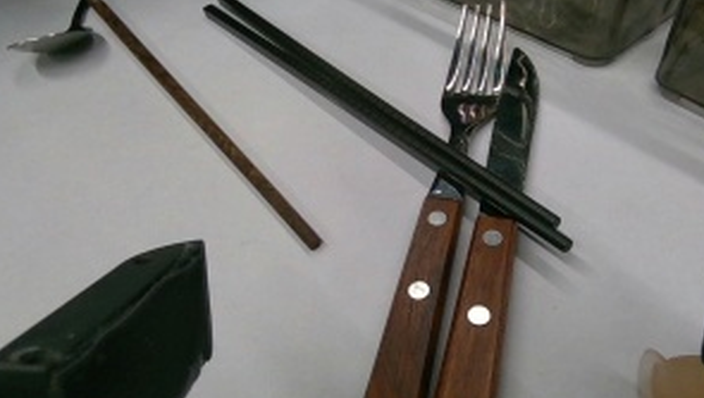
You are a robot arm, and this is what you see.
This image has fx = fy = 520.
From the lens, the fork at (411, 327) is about 5.3 in away.
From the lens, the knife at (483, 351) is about 4.9 in away.
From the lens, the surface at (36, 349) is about 2.2 in away.
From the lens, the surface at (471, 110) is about 7.9 in away.
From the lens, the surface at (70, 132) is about 9.5 in away.
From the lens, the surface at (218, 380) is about 5.7 in away.
